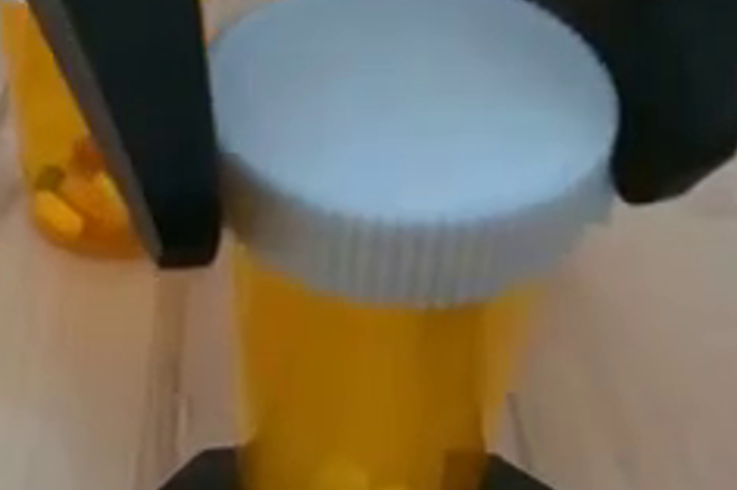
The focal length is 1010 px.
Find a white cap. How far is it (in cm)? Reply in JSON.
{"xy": [416, 101], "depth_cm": 5.8}
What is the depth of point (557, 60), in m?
0.061
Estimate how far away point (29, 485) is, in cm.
17.7
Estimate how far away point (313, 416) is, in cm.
7.1
